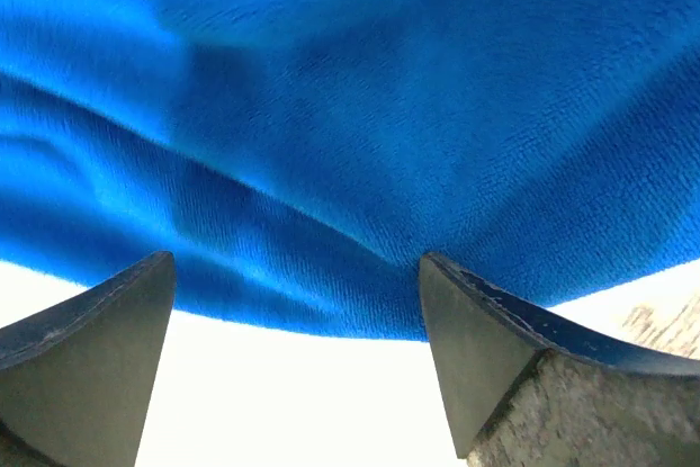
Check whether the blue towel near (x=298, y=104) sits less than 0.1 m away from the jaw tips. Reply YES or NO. YES
